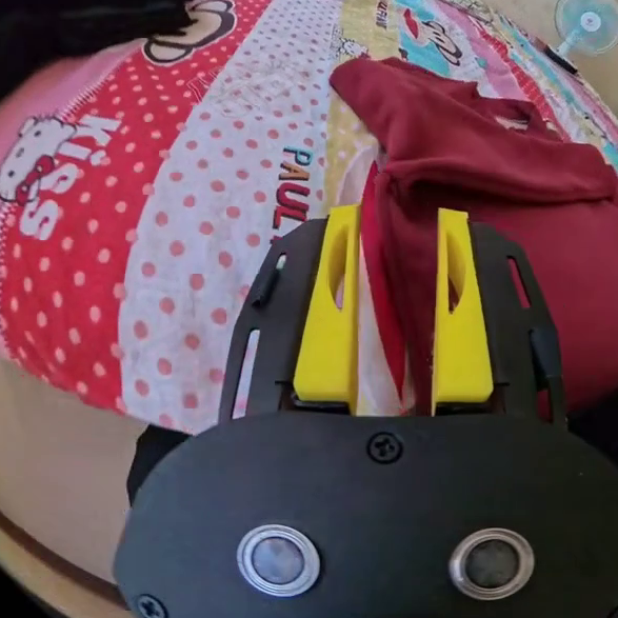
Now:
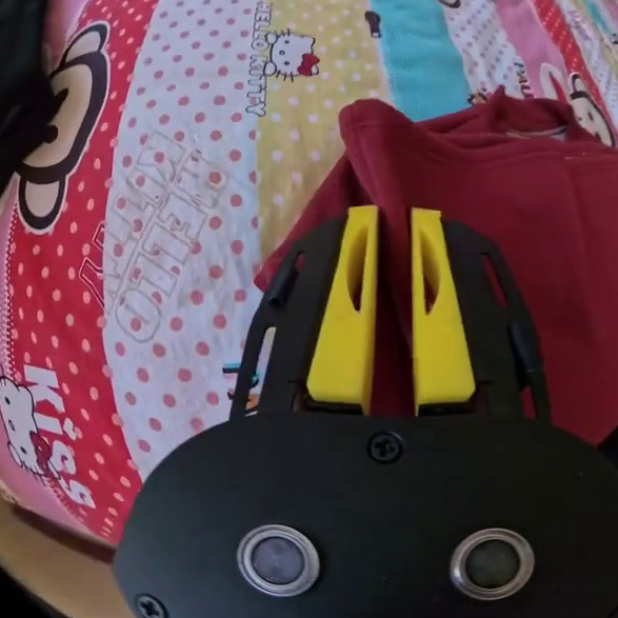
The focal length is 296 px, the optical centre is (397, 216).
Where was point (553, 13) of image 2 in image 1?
[530, 85]
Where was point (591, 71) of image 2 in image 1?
[561, 123]
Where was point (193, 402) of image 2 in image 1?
[244, 164]
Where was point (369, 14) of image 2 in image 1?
[400, 49]
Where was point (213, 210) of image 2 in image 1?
[301, 87]
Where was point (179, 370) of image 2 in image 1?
[245, 143]
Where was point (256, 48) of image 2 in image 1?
[334, 41]
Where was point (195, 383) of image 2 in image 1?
[253, 154]
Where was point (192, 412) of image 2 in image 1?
[239, 169]
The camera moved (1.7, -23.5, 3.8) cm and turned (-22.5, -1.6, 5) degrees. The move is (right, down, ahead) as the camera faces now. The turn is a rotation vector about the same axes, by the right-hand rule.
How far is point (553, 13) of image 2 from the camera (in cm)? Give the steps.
Same point in image 1: (530, 85)
Lens distortion: too large to triangulate
Estimated depth: about 52.4 cm
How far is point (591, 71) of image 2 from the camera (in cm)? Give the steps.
Same point in image 1: (561, 123)
Lens distortion: too large to triangulate
Estimated depth: about 51.2 cm
